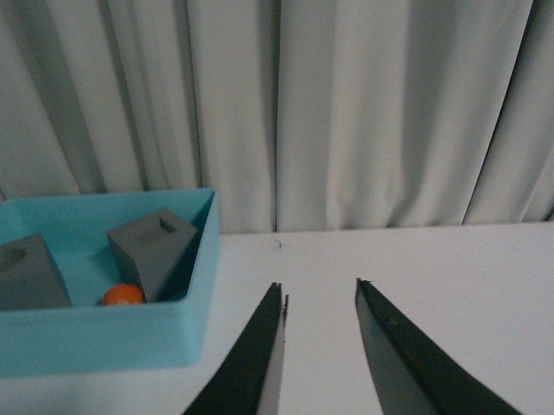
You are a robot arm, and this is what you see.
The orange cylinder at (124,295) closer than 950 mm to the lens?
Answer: yep
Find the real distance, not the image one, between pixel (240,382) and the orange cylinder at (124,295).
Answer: 403 mm
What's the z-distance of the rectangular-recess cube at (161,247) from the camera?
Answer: 434 mm
